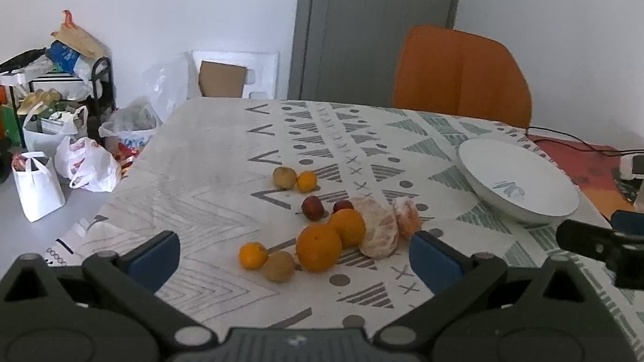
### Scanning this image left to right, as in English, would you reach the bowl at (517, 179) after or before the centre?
After.

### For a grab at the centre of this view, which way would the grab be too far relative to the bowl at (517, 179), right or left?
Left.

